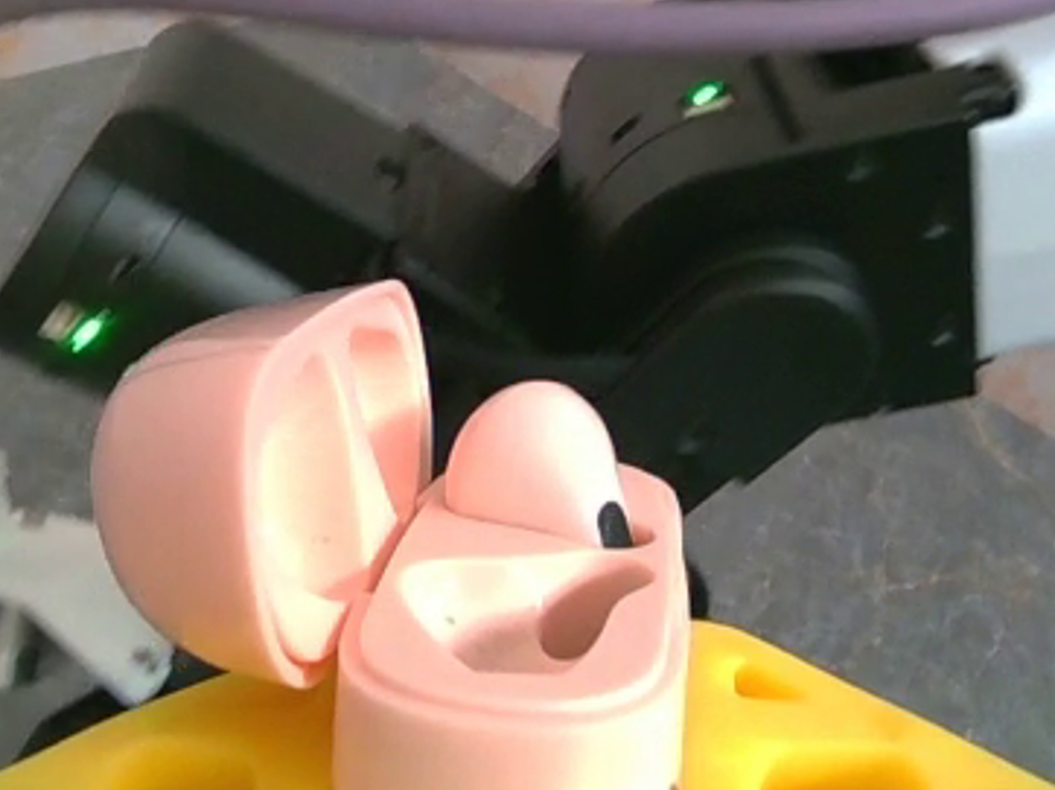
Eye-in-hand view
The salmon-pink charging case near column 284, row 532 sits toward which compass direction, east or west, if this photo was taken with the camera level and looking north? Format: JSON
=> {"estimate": "west"}
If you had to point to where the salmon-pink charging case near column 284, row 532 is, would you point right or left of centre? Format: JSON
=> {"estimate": "left"}
